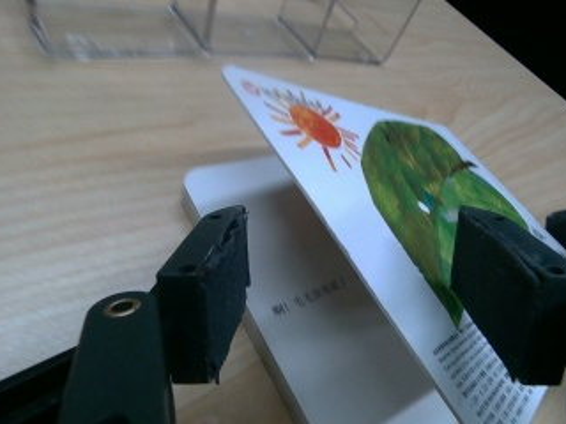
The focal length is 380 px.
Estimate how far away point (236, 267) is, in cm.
8.3
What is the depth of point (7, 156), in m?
0.140
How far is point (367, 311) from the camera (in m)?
0.156
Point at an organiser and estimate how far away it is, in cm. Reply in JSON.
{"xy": [342, 30], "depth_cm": 32.7}
